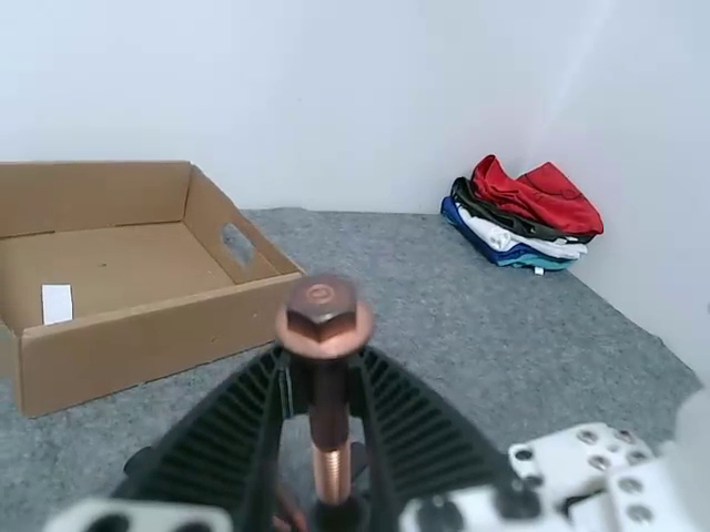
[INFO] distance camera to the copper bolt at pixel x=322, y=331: 10.7 centimeters
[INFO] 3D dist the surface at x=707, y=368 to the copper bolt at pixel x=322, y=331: 67.8 centimeters
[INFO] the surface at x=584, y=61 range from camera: 72.4 centimeters
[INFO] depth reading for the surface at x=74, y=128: 44.6 centimeters
